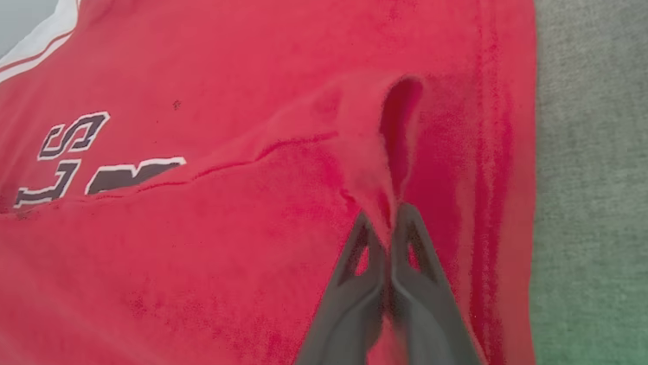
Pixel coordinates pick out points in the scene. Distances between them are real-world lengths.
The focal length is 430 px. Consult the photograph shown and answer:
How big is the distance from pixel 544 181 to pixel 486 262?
31 millimetres

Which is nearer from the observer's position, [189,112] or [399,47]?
[399,47]

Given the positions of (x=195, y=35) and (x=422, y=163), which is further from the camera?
(x=195, y=35)

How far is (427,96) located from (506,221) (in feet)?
0.16

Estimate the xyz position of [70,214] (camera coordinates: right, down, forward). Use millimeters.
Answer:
(-122, 15, 224)

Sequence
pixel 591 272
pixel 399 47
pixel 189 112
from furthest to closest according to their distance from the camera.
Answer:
pixel 189 112 → pixel 399 47 → pixel 591 272

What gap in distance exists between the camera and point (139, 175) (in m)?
0.21

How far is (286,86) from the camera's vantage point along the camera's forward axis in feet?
0.60

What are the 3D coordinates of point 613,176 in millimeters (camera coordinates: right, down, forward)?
(83, -1, 113)

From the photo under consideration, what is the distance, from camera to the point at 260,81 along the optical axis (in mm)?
192

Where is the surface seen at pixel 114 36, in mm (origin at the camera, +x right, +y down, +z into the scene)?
(-136, -96, 286)

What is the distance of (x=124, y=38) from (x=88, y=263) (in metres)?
0.15

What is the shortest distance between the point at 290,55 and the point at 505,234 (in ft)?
0.39

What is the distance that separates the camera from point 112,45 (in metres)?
0.28

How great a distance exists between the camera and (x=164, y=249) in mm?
188

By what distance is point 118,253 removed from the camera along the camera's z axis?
0.20 m

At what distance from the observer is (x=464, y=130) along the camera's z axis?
0.13m

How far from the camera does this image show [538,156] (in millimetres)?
123

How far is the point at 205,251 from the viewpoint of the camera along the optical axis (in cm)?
17.6

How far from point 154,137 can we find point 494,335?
0.18m

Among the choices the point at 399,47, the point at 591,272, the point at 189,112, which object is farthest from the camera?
the point at 189,112

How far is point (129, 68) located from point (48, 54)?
0.13 m

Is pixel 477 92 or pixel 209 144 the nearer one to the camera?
pixel 477 92
